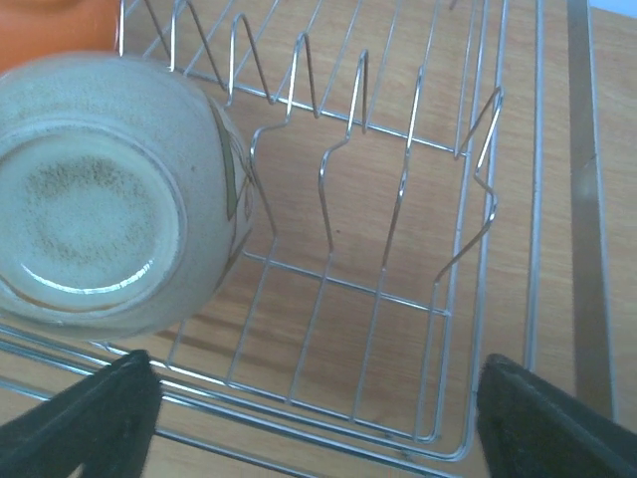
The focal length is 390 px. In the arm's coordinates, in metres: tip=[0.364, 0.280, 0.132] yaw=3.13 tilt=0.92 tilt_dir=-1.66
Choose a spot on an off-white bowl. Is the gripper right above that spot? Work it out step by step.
Off-white bowl: at (100, 199)
Spot straight below the gripper: (294, 405)
Gap right in the picture: about -0.066 m
Gap up in the picture: about 0.048 m
Picture right, in the arm's axes = (cos(yaw), sin(yaw)) = (cos(3.13), sin(3.13)) = (-1.000, 0.012)
Picture up, in the arm's axes = (-sin(yaw), cos(yaw)) = (-0.012, -1.000)
Move = gap right * picture right + gap up * picture up = -0.066 * (-1.000, 0.012) + 0.048 * (-0.012, -1.000) = (0.065, -0.049) m
New position = tip + move = (0.364, 0.280) + (0.065, -0.049) = (0.429, 0.231) m
Length of the move = sqrt(0.065^2 + (-0.049)^2) = 0.081 m
Lined up (within 0.02 m)? 0.081 >= 0.02, so no
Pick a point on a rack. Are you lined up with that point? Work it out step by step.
Rack: at (538, 199)
Spot straight below the gripper: (294, 405)
Gap right in the picture: about 0.169 m
Gap up in the picture: about 0.136 m
Picture right, in the arm's axes = (cos(yaw), sin(yaw)) = (cos(3.13), sin(3.13)) = (-1.000, 0.012)
Picture up, in the arm's axes = (-sin(yaw), cos(yaw)) = (-0.012, -1.000)
Move = gap right * picture right + gap up * picture up = 0.169 * (-1.000, 0.012) + 0.136 * (-0.012, -1.000) = (-0.171, -0.134) m
New position = tip + move = (0.364, 0.280) + (-0.171, -0.134) = (0.193, 0.146) m
Length of the move = sqrt((-0.171)^2 + (-0.134)^2) = 0.217 m
Lined up (within 0.02 m)? 0.217 >= 0.02, so no
